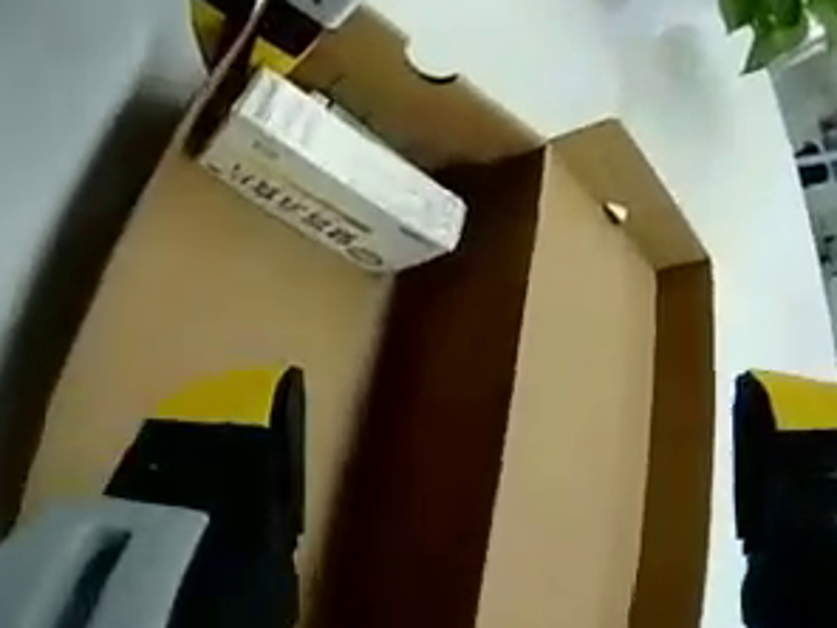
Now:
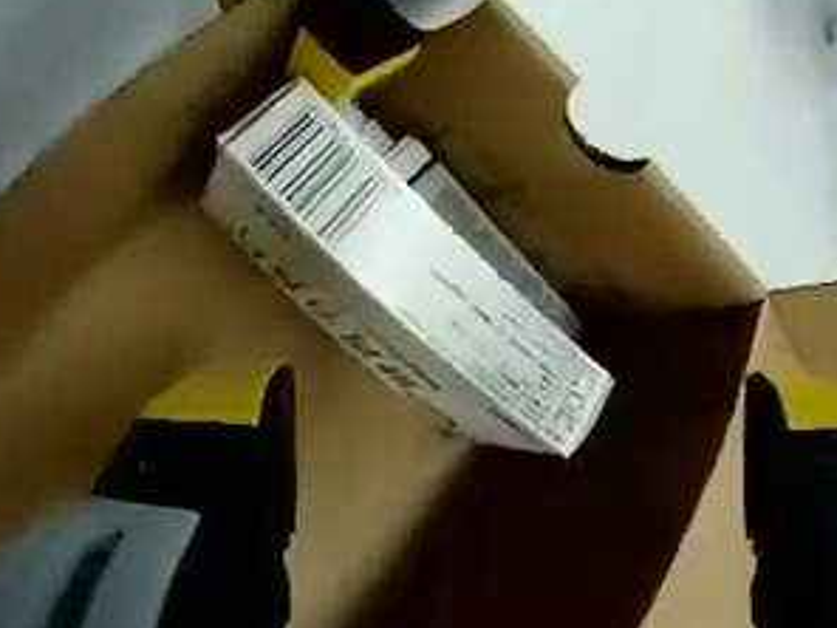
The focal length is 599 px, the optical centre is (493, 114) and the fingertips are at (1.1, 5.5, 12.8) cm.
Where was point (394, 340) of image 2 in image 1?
[341, 199]
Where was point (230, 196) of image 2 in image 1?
[236, 142]
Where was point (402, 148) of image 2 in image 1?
[314, 95]
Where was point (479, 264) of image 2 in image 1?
[376, 145]
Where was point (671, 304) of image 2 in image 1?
[490, 155]
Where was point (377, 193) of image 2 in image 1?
[318, 117]
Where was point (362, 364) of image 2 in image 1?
[315, 237]
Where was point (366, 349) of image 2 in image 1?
[320, 222]
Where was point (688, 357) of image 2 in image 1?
[508, 184]
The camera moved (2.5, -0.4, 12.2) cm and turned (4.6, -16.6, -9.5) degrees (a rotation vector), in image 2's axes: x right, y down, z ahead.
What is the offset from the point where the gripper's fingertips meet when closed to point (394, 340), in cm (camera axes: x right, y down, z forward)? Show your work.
In image 1: (341, 199)
Lens distortion: too large to triangulate
Depth by eye ≈ 14.0 cm
Right of the camera ≈ -2.5 cm
Down from the camera ≈ 5.7 cm
From the fingertips = (right, down, depth) − fingertips = (-2.5, 5.7, 14.0) − (1.1, 5.5, 12.8) = (-3.6, 0.2, 1.2) cm
Would the fingertips close on that exact spot? maybe
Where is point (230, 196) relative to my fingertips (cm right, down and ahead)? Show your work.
In image 1: (236, 142)
Lens distortion: noticeable, but triangulation still works here
Corrected for the turn = (236, 142) rotated by (-4.6, 16.6, 9.5) degrees = (417, 161)
Parallax in x = 417 − 230 = 187 px
Pixels from centre = 417 − 493 = -76 px
Depth = (focal length × move right − pixels from centre × move ahead) ÷ parallax = (599 × 2.5 − (-76) × 12.2) ÷ 187 = (1497.5 − (-927.2)) ÷ 187 = 2424.7 ÷ 187 = 13.0 cm
Right of the camera ≈ -6.2 cm
Down from the camera ≈ 1.9 cm
From the fingertips = (right, down, depth) − fingertips = (-6.2, 1.9, 13.0) − (1.1, 5.5, 12.8) = (-7.3, -3.6, 0.2) cm
Would the fingertips close on that exact spot? no
